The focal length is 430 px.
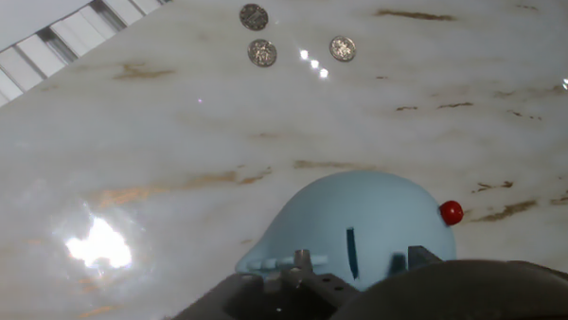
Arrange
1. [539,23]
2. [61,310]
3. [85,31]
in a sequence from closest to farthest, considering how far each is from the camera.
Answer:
[61,310] < [85,31] < [539,23]

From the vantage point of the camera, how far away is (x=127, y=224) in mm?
297

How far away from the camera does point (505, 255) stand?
377 millimetres

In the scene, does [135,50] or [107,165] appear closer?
[107,165]

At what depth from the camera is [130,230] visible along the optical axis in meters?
0.297

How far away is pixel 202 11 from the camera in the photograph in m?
0.357

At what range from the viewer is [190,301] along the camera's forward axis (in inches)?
11.63

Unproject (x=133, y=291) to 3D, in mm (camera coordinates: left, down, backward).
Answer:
(101, 88, -288)

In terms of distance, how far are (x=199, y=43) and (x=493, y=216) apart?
11.68 inches

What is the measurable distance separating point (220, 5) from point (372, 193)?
217 millimetres

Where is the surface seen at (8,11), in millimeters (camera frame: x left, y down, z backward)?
(201, -108, -313)

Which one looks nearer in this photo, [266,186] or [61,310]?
[61,310]

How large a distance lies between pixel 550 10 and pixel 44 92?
0.510 metres

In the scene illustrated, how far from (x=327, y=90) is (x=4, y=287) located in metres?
0.274

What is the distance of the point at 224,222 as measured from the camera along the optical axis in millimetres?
316

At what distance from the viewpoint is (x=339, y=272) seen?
230 mm

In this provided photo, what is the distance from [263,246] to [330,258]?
0.238ft

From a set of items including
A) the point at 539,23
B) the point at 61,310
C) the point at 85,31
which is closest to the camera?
the point at 61,310

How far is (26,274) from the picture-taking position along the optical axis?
273mm

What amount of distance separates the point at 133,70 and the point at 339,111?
0.170 m

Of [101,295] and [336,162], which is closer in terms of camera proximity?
[101,295]

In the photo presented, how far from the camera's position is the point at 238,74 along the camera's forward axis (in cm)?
35.1

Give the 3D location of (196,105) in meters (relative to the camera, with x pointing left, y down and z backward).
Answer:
(0.068, -0.042, -0.334)
